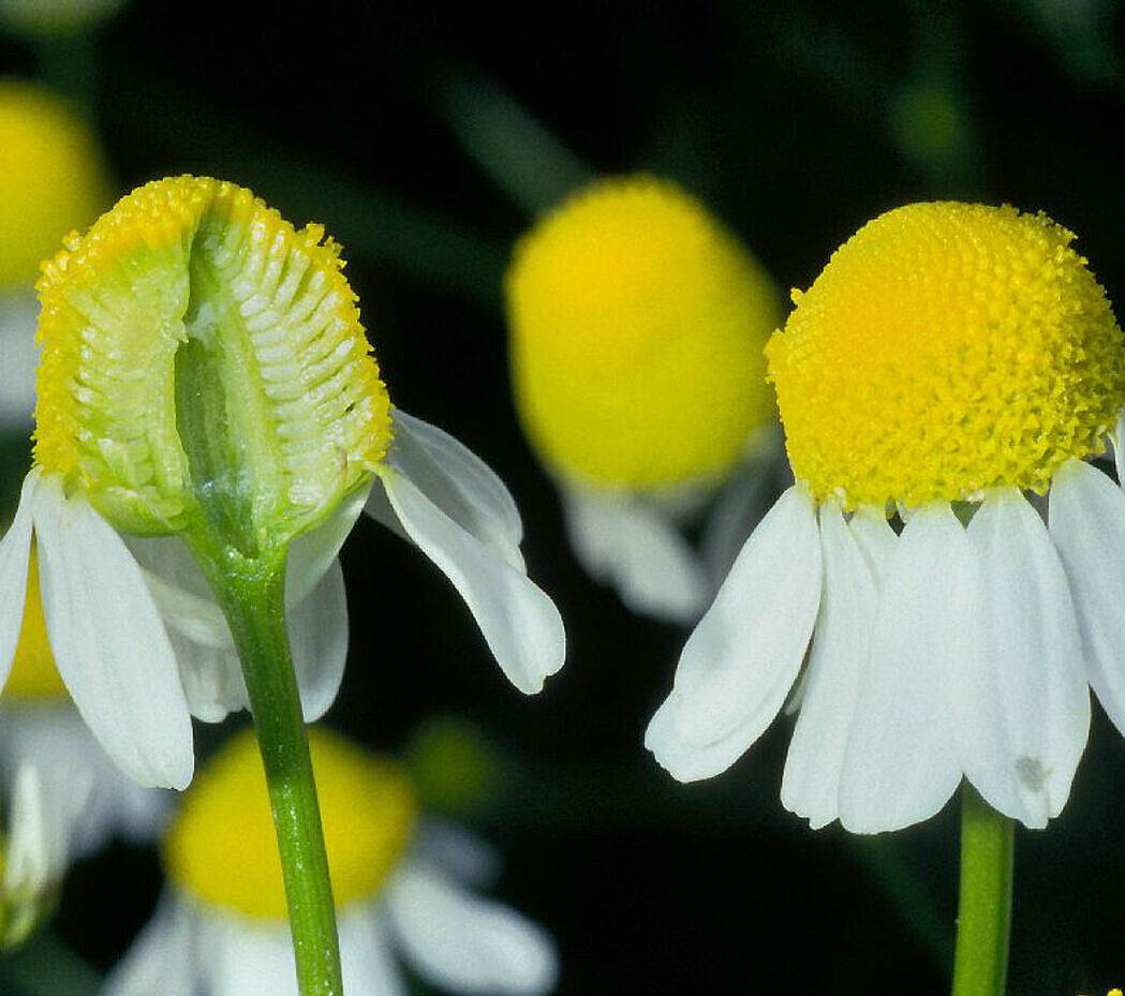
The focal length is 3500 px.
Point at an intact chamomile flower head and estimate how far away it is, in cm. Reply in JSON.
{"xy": [640, 374], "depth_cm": 10.4}
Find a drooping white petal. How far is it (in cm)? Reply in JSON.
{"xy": [1020, 670], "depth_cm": 6.2}
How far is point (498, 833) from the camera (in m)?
0.109
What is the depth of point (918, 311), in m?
0.066
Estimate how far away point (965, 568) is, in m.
0.063
